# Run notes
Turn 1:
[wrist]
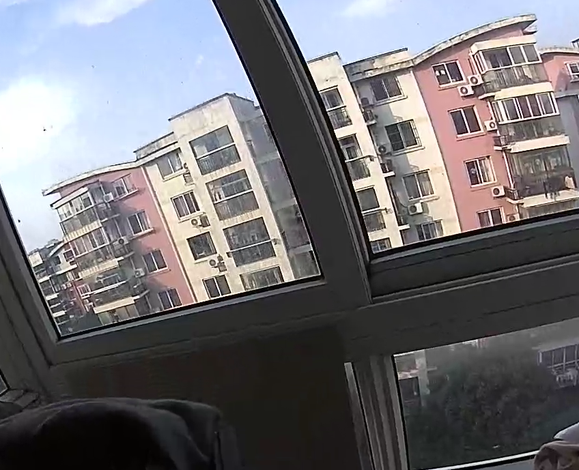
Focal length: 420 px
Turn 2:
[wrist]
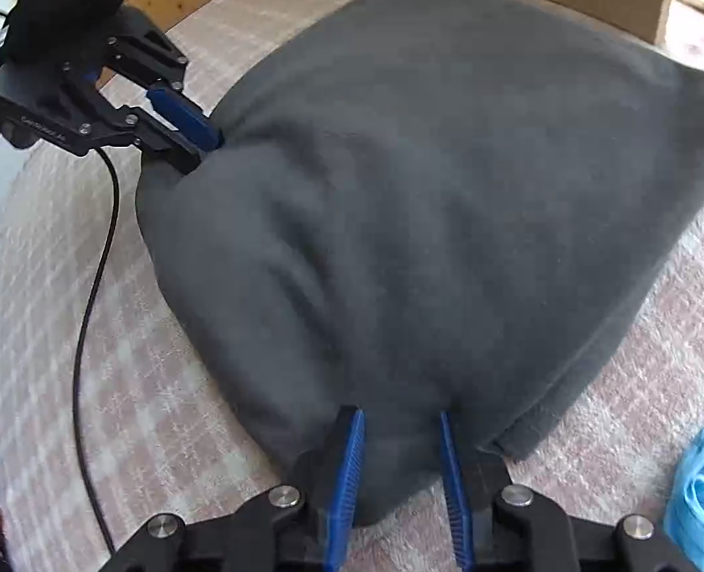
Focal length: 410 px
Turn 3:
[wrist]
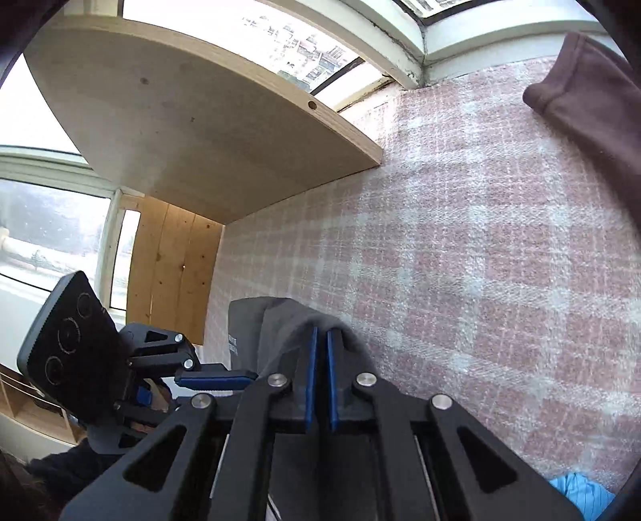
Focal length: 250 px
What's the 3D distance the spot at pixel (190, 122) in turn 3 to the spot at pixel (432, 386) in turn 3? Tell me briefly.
Approximately 26.5 cm.
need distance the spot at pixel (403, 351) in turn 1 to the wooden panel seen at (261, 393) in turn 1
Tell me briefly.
About 23.0 cm, straight-line.
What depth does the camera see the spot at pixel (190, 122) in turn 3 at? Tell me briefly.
16.5 cm, roughly.
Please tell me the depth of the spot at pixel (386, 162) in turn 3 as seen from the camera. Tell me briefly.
17.5 cm, roughly.
